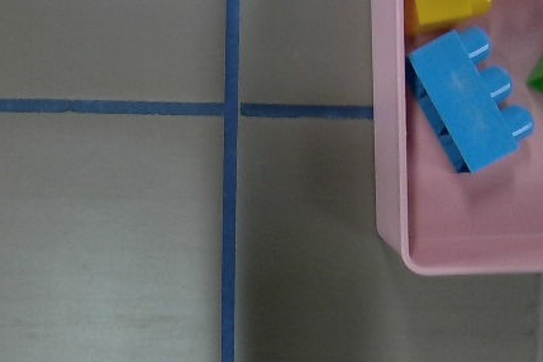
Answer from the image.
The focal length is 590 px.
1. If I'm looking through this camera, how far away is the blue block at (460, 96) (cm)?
40.6 cm.
